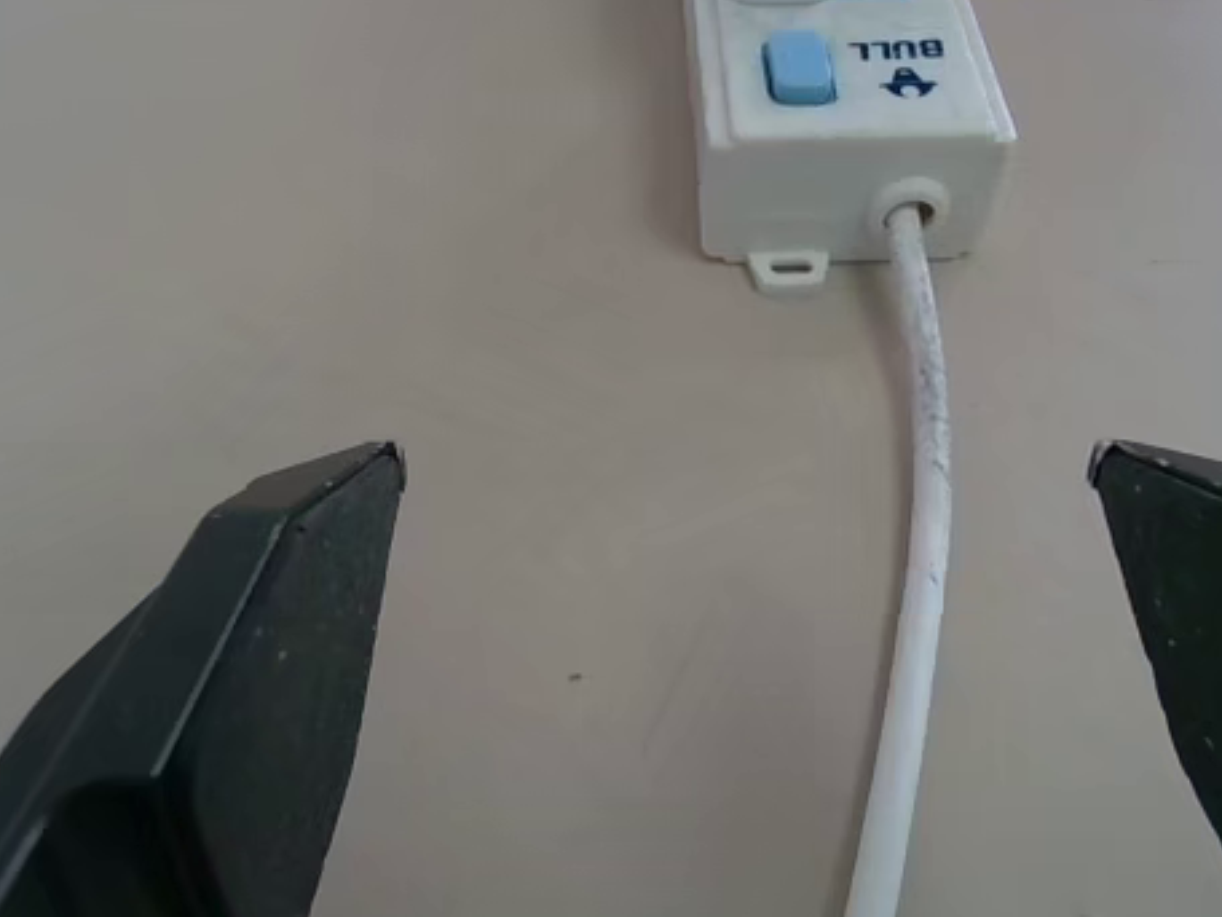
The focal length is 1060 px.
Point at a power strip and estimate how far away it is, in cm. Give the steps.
Position in the image: (848, 103)
Opposite edges: (689, 28), (969, 6)
Size in the image = sqrt((969 - 689)^2 + (28 - 6)^2) = 281 px
True size ≈ 5.6 cm
Distance from the camera = focal length * true size / size in the image = 1060 * 5.6 / 281 = 21.1 cm
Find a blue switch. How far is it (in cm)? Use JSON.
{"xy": [794, 52], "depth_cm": 19.6}
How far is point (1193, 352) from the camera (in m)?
0.199
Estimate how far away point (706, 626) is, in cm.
16.5
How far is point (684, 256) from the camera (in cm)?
21.3
